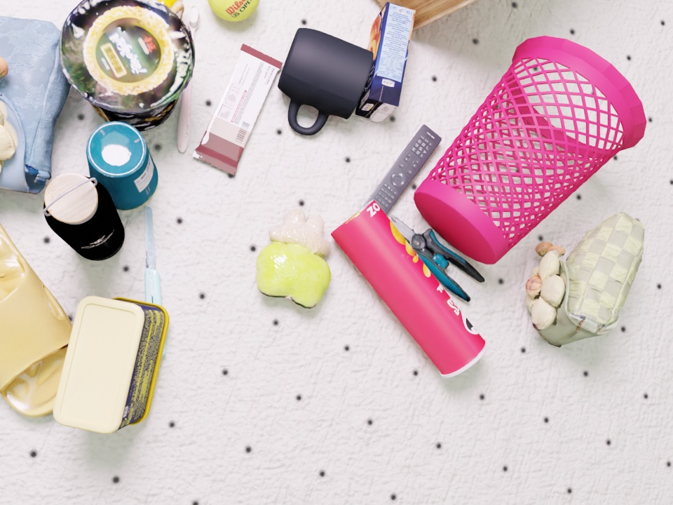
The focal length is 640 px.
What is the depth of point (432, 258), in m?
0.800
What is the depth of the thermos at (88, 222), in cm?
62.9
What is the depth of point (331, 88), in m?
0.738
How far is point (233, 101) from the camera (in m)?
0.779
